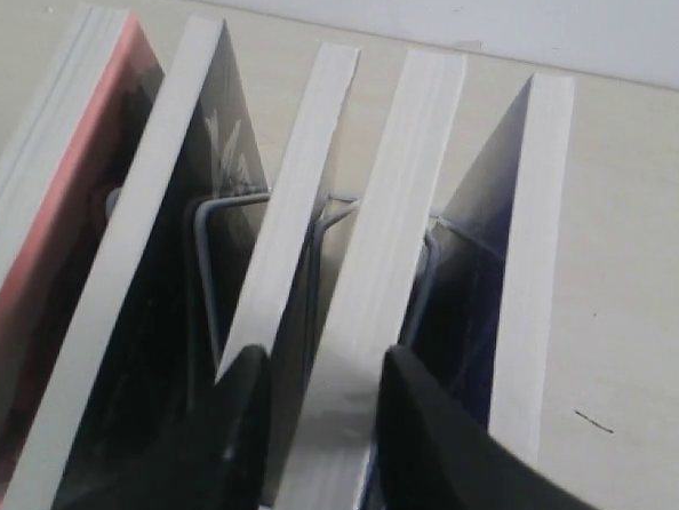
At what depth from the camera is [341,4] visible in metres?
0.40

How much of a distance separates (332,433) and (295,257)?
4.3 centimetres

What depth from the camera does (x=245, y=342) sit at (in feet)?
0.43

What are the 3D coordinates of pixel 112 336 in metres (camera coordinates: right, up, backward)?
(-0.054, -0.019, -0.135)

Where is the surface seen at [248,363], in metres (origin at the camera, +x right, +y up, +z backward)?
(-0.017, -0.020, -0.105)

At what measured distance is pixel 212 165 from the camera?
18.1 cm

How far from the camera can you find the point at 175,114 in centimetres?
15.6

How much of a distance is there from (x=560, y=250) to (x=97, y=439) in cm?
29.8

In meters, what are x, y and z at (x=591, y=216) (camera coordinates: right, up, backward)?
(0.160, 0.025, -0.363)

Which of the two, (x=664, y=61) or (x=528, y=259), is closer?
(x=528, y=259)

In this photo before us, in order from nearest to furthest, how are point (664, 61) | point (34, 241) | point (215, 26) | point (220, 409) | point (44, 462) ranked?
point (220, 409) → point (44, 462) → point (34, 241) → point (215, 26) → point (664, 61)

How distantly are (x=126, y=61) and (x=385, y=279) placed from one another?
106mm

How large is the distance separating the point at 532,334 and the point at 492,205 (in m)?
0.05

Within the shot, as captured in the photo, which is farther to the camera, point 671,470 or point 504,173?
point 671,470

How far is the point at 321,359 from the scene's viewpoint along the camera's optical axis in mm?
124

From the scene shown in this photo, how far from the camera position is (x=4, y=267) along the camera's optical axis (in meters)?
0.14

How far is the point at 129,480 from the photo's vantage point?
0.07m

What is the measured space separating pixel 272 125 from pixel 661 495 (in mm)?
322

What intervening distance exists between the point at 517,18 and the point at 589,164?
107mm

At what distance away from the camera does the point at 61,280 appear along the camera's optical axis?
6.38 inches

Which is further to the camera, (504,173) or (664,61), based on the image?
(664,61)

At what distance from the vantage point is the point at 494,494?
0.07 metres

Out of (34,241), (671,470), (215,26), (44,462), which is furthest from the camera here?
(671,470)
